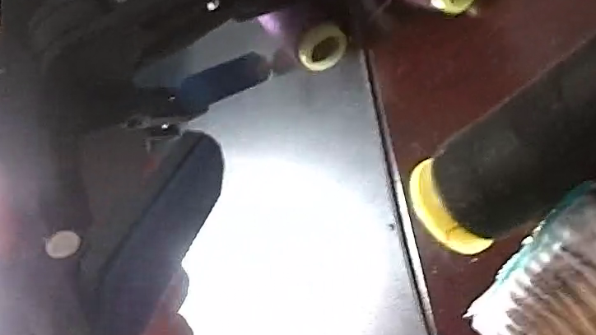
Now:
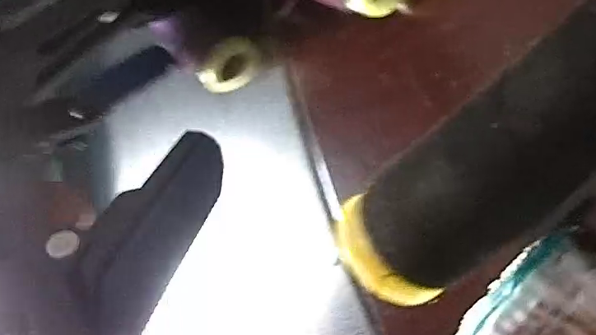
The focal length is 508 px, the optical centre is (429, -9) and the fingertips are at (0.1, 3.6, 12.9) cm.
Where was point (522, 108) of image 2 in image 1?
[576, 94]
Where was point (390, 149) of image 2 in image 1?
[455, 122]
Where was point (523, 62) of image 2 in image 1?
[575, 57]
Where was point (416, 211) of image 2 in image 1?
[485, 174]
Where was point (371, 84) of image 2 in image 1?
[444, 68]
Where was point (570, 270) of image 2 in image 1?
[589, 219]
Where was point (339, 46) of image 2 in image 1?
[418, 36]
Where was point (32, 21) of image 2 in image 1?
out of view
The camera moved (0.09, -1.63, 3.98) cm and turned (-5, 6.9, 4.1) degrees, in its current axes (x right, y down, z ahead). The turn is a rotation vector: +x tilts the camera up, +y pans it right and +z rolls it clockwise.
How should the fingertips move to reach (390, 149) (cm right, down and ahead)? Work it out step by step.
Match in image 1: (455, 122)
Lens distortion: small
With the camera's turn undone = (455, 122) rotated by (5, -6.9, -4.1) degrees = (401, 76)
Parallax in y = 76 − 149 = -73 px
Pixels from centre = 76 − (-9) = 85 px
Depth = (focal length × move down − pixels from centre × move ahead) / parallax = (508 × (-1.63) − 85 × 3.98) / (-73) = (-828.04 − 338.3) / (-73) = -1166.34 / (-73) = 16.0 cm
Right of the camera ≈ -1.3 cm
Down from the camera ≈ 5.2 cm
From the fingertips = (right, down, depth) − fingertips = (-1.3, 5.2, 16.0) − (0.1, 3.6, 12.9) = (-1.4, 1.6, 3.1) cm
Between the fingers? no
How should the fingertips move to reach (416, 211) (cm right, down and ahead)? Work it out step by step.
Match in image 1: (485, 174)
Lens distortion: too large to triangulate
Estimated depth ≈ 11.1 cm
Right of the camera ≈ -0.3 cm
Down from the camera ≈ 5.2 cm
From the fingertips = (right, down, depth) − fingertips = (-0.3, 5.2, 11.1) − (0.1, 3.6, 12.9) = (-0.4, 1.6, -1.8) cm
Between the fingers? yes
